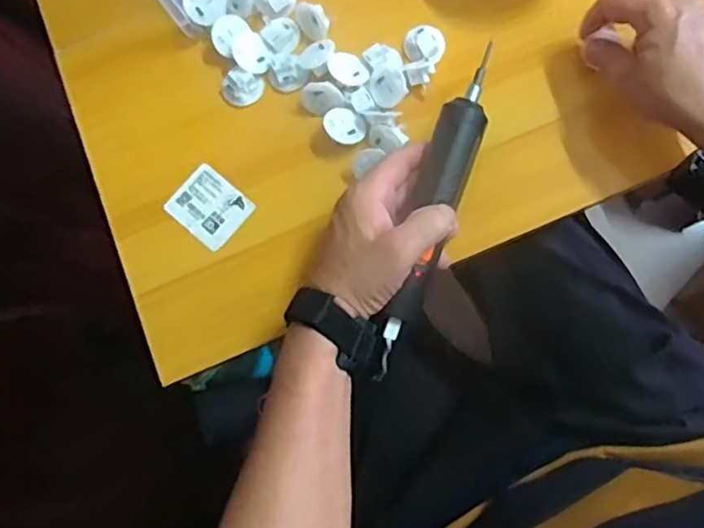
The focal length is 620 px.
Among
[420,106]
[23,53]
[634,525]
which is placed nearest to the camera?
[634,525]

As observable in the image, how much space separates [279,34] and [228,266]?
19.3 cm

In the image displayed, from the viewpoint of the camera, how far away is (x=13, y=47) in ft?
2.453

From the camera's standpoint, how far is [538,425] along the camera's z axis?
0.516 m

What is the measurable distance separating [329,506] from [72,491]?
11.69 inches

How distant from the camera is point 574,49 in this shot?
0.485 meters

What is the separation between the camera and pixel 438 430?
1.926ft

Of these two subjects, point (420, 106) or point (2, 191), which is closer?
point (420, 106)

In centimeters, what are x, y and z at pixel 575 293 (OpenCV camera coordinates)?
(19.1, 2.5, 50.4)

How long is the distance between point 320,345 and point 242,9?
0.294m

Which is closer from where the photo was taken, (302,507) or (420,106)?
(302,507)

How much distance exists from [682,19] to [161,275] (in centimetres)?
42.9

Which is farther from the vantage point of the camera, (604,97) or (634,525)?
(604,97)

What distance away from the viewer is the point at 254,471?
397 millimetres

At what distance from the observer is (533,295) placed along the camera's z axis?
52.4 cm

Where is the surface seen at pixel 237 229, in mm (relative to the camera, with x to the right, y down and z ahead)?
(-87, -28, 522)

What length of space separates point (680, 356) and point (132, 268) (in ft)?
1.478

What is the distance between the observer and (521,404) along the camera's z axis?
534mm

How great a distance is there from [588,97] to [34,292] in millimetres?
543

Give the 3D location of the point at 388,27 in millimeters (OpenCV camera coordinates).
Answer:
(34, -201, 530)

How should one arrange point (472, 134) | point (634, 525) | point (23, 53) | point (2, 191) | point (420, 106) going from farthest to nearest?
point (23, 53) → point (2, 191) → point (420, 106) → point (472, 134) → point (634, 525)

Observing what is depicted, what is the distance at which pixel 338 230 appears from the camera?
43.0 cm

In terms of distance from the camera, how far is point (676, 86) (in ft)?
1.247
